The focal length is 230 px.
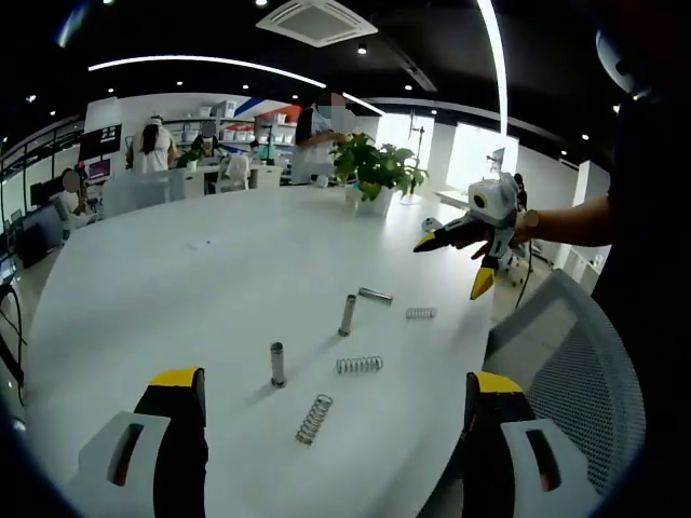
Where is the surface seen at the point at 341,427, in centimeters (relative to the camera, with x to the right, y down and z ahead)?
(-0.1, 15.0, 17.4)

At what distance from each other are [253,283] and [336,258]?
0.196 m

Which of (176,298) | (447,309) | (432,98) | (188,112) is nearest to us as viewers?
(176,298)

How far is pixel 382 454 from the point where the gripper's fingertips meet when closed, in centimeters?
11.9

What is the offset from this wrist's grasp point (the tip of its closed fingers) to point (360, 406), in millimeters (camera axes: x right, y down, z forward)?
(14, 82, 83)

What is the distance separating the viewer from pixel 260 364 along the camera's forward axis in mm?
227

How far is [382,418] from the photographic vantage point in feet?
0.614

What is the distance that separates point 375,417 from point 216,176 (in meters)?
2.969

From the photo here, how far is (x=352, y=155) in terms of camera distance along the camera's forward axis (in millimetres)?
841

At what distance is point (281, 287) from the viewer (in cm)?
37.0

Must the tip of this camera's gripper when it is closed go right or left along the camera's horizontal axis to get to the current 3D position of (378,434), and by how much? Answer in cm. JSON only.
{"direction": "right", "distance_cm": 3.0}

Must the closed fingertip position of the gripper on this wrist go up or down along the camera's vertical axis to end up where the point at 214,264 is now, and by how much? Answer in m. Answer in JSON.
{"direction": "up", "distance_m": 0.062}

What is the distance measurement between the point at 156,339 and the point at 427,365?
0.352 metres

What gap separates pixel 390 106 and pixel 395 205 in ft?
17.266

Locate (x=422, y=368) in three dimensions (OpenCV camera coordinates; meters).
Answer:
(0.099, 0.126, 0.250)

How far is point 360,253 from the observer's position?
0.545m

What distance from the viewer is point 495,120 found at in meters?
3.377

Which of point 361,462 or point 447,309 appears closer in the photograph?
point 361,462

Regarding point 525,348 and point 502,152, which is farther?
point 502,152

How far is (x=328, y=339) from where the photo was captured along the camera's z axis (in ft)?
0.921

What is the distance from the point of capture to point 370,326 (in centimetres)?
31.4

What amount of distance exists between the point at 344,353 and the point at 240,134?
5032 mm

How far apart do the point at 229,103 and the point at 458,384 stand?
17.263ft

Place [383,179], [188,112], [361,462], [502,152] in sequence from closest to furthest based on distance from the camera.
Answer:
[361,462] < [383,179] < [502,152] < [188,112]

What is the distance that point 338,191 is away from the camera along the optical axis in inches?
54.24

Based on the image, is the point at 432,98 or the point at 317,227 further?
the point at 432,98

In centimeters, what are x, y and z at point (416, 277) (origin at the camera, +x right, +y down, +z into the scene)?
(15.7, 2.4, 47.0)
